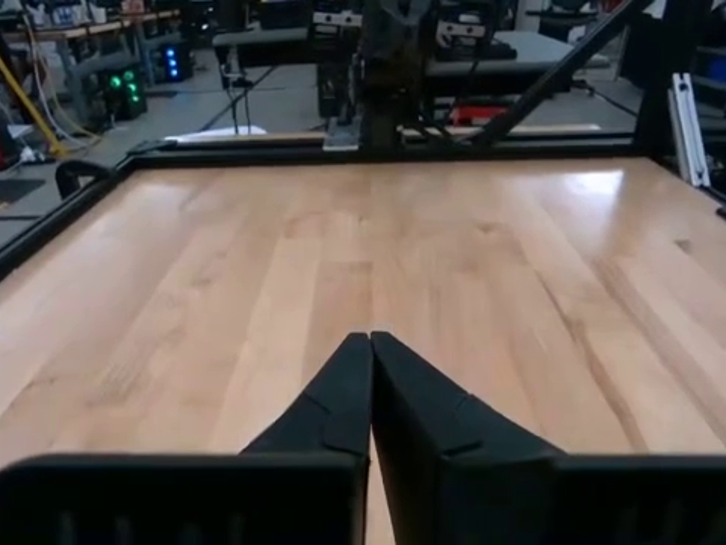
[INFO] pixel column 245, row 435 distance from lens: 28 cm
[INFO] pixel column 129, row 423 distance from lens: 28 cm
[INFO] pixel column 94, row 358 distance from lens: 34 cm
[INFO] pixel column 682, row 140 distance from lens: 61 cm
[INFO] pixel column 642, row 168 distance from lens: 65 cm
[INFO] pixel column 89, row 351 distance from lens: 34 cm
